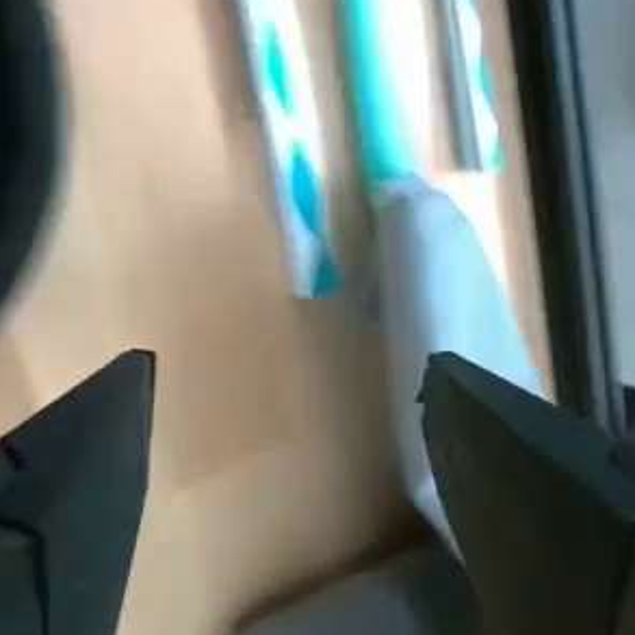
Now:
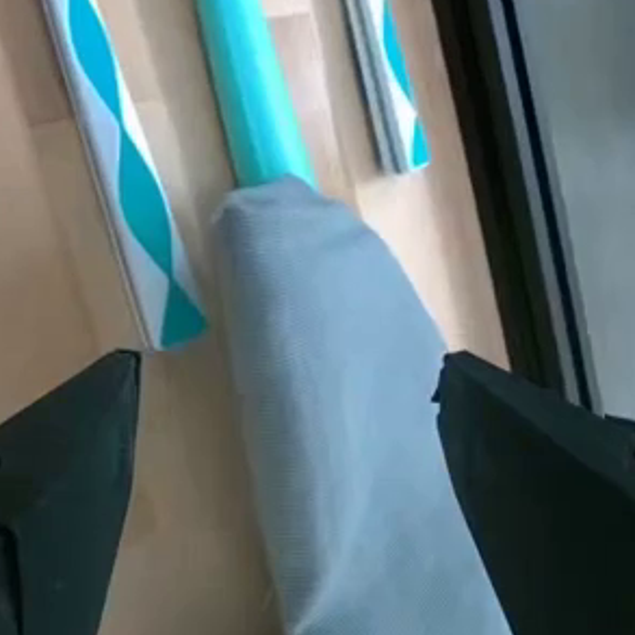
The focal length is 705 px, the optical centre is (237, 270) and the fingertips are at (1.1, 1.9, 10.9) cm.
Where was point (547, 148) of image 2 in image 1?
[592, 156]
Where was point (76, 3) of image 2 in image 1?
[270, 37]
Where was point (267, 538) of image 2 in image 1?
[396, 441]
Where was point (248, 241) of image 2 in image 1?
[389, 227]
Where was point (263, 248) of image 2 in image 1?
[399, 231]
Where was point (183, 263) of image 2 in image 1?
[329, 233]
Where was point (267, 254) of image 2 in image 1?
[401, 236]
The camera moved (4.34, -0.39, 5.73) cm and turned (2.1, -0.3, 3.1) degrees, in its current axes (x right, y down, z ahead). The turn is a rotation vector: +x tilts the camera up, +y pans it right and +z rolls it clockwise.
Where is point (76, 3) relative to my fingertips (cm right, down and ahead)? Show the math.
Same point in image 1: (270, 37)
Lens distortion: small
With the camera's turn undone = (270, 37) rotated by (-2.1, 0.3, -3.1) degrees = (261, 64)
Shift in x = 261 - 76 = 185 px
Pixels from centre = 261 - 237 = 24 px
Depth = (focal length * move right - pixels from centre * move ahead) / shift = (705 * 4.34 - 24 * 5.73) / 185 = (3059.7 - 137.52) / 185 = 2922.18 / 185 = 15.8 cm
Right of the camera = (x - centre x) * depth / focal length = (76 - 237) * 15.8 / 705 = -3.6 cm
Down from the camera = (y - centre y) * depth / focal length = (3 - 270) * 15.8 / 705 = -6.0 cm
Offset = (right, down, depth) - fingertips = (-3.6, -6.0, 15.8) - (1.1, 1.9, 10.9) = (-4.7, -7.9, 4.9) cm
Would the fingertips close on that exact spot? no
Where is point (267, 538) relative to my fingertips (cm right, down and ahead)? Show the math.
Same point in image 1: (396, 441)
Lens distortion: small
With the camera's turn undone = (396, 441) rotated by (-2.1, 0.3, -3.1) degrees = (411, 460)
Shift in x = 411 - 267 = 144 px
Pixels from centre = 411 - 237 = 174 px
Depth = (focal length * move right - pixels from centre * move ahead) / shift = (705 * 4.34 - 174 * 5.73) / 144 = (3059.7 - 997.02) / 144 = 2062.68 / 144 = 14.3 cm
Right of the camera = (x - centre x) * depth / focal length = (267 - 237) * 14.3 / 705 = 0.6 cm
Down from the camera = (y - centre y) * depth / focal length = (538 - 270) * 14.3 / 705 = 5.4 cm
Offset = (right, down, depth) - fingertips = (0.6, 5.4, 14.3) - (1.1, 1.9, 10.9) = (-0.5, 3.5, 3.4) cm
Would the fingertips close on that exact spot? no
